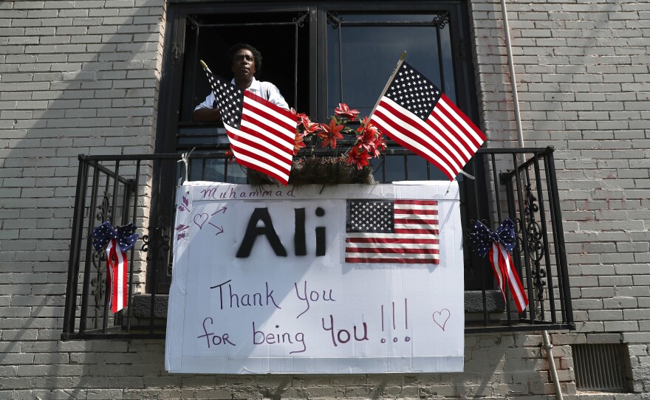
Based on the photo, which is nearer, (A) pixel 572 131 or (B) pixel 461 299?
(B) pixel 461 299

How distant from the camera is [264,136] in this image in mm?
3582

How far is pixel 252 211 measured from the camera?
3.80m

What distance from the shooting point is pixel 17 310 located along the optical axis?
4.23 m

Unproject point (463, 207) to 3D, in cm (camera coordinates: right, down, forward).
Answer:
(112, 6, 462)

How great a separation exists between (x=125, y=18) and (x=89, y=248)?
221cm

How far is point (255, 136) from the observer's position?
11.7 ft

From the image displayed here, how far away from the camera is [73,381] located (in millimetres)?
4082

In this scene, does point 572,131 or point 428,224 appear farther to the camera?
point 572,131

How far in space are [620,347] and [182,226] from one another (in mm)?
3291

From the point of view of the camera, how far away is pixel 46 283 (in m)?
4.28

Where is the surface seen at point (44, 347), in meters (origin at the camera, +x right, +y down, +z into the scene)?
(-2.04, 1.07, 4.15)

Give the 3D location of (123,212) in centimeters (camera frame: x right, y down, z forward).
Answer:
(-152, 10, 432)

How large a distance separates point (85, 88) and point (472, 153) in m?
3.19

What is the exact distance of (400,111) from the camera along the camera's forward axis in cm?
368

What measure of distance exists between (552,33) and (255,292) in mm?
3358

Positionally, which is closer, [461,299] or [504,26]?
[461,299]

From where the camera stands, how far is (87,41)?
4891 millimetres

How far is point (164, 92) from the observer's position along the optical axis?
16.0 ft

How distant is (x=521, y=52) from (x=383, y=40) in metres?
1.20

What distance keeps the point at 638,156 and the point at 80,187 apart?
4.22 metres
